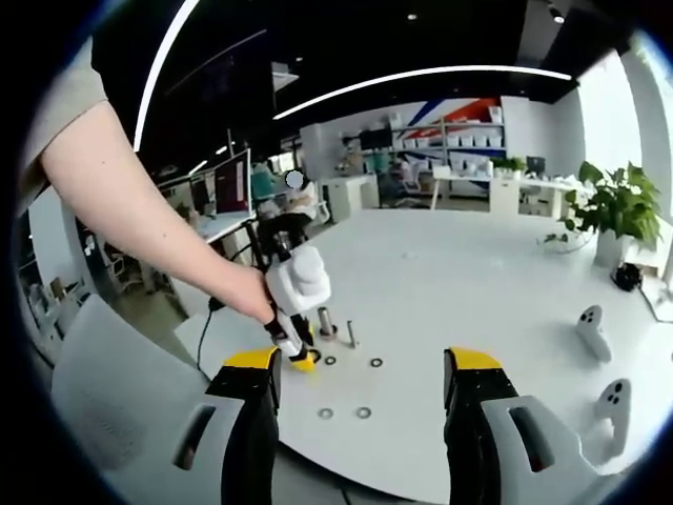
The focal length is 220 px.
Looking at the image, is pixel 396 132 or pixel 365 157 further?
pixel 396 132

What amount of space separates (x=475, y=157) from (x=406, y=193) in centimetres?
203.5

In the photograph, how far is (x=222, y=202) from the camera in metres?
0.84

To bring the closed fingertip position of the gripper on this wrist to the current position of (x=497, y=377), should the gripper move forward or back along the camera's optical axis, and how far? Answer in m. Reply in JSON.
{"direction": "back", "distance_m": 0.063}

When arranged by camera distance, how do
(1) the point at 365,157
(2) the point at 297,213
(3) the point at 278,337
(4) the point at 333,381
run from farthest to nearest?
(1) the point at 365,157
(2) the point at 297,213
(4) the point at 333,381
(3) the point at 278,337

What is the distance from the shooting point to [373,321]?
1.405ft

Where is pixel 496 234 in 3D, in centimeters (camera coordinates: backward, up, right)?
(-74.1, 7.3, 55.4)

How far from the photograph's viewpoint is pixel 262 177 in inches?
84.45

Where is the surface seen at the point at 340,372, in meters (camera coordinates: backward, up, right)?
(-0.318, -0.191, -0.023)

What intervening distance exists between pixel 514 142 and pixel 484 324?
17.625 feet

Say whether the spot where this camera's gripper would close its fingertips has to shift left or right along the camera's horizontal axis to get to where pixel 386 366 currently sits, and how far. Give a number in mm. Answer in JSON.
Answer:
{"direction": "right", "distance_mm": 39}

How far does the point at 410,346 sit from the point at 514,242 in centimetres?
59.5

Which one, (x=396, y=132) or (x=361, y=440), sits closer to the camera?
(x=361, y=440)

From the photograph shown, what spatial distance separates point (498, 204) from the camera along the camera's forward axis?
2451 millimetres

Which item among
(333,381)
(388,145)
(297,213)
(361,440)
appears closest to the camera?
(361,440)

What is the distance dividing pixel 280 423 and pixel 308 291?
0.20 m

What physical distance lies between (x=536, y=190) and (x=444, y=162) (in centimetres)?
232.4

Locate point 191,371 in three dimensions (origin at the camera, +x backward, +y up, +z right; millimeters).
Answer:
(-304, -235, -321)

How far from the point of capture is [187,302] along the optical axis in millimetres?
1503

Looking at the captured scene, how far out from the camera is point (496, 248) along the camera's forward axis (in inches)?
24.61

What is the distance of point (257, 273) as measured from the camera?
274 mm

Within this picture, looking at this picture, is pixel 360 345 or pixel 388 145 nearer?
pixel 360 345

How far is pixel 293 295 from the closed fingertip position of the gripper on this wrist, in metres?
0.15

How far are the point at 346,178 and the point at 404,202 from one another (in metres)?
1.26

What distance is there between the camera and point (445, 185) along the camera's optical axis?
16.141 ft

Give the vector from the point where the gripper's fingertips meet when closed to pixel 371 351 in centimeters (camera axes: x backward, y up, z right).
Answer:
(-22.5, -11.3, 1.8)

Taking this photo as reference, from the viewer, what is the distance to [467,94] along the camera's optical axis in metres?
3.79
